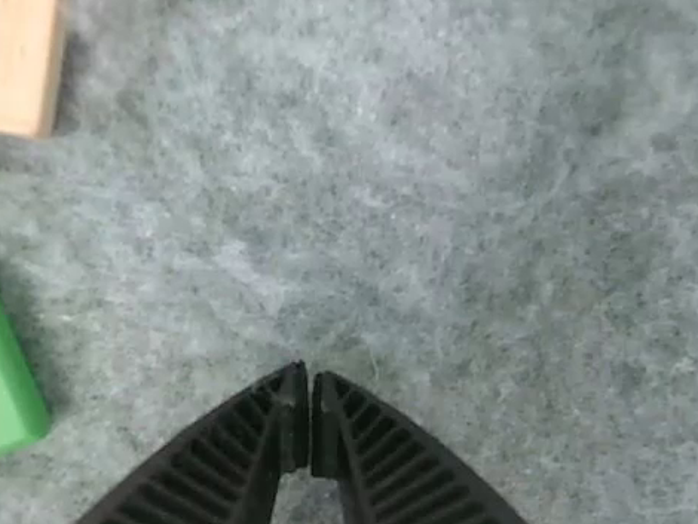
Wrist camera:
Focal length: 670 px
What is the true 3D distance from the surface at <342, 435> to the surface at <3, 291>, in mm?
63 mm
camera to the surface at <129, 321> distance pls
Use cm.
The depth is 12.0 cm.
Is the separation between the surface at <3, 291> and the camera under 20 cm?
Yes
